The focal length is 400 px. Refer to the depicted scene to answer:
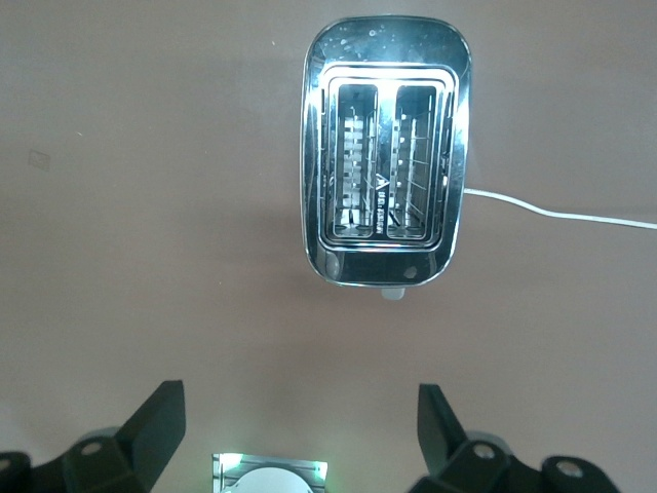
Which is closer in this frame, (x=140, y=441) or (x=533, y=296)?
(x=140, y=441)

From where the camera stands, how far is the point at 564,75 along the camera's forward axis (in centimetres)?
51.0

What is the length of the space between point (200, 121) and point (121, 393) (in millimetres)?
460

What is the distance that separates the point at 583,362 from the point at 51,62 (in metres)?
0.878

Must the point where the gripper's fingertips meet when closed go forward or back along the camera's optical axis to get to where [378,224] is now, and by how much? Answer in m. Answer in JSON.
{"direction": "forward", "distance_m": 0.220}

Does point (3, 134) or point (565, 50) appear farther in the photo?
point (3, 134)

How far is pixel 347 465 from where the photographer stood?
676mm

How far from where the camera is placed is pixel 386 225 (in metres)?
0.380

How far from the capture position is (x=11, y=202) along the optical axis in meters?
0.571

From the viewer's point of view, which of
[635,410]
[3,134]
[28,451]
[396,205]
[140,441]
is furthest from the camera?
[28,451]

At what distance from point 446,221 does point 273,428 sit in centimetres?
47.6

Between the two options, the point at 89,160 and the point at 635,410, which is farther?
the point at 635,410

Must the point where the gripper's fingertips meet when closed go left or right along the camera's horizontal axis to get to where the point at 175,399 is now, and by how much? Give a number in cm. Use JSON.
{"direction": "left", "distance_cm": 4.5}

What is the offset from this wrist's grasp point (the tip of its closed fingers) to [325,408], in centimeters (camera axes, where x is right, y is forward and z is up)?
(0.2, 48.3, -20.2)

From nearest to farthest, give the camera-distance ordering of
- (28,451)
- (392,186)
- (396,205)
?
(392,186) < (396,205) < (28,451)

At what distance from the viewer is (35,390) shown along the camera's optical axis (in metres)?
0.653

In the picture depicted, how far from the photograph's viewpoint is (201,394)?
2.121 feet

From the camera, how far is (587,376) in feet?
2.035

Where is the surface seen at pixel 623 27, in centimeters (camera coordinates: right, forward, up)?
(36.6, 49.4, 27.7)

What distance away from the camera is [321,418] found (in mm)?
653

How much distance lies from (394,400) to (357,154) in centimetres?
42.6

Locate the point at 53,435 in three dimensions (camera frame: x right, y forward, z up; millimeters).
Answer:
(-476, 676, -322)

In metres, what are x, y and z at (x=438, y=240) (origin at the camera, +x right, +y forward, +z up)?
(0.105, 0.388, 0.007)

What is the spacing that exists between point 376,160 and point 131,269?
42.2 centimetres

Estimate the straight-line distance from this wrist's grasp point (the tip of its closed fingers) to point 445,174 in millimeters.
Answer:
274

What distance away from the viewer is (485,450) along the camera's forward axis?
10.3 cm

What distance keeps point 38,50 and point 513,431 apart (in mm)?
897
